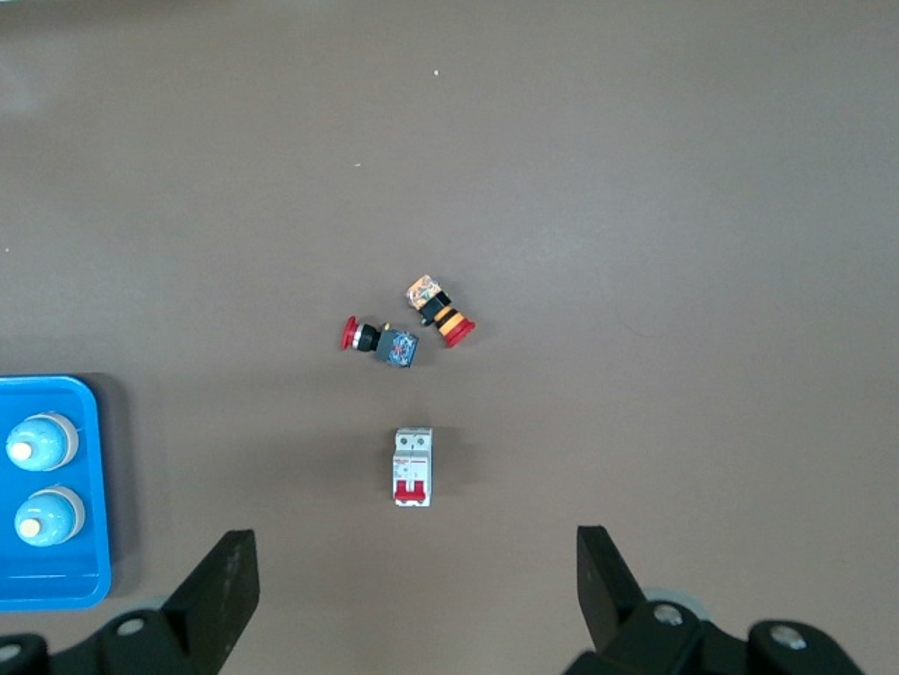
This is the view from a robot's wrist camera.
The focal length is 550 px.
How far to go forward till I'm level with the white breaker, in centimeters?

39.3 centimetres.

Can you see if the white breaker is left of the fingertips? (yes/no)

Yes.

